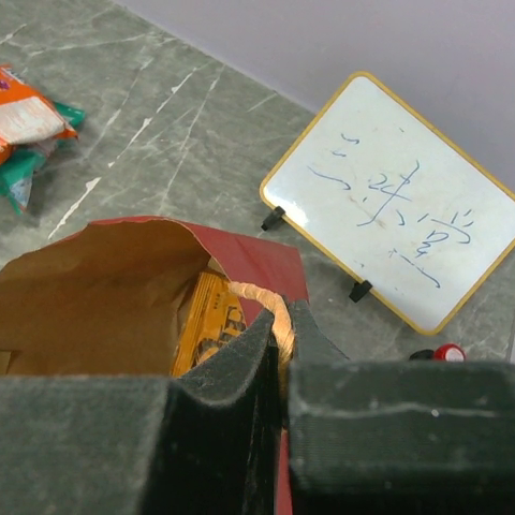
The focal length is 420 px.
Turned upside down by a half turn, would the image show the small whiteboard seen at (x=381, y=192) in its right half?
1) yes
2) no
2)
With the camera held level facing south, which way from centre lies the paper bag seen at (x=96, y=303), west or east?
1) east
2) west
1)
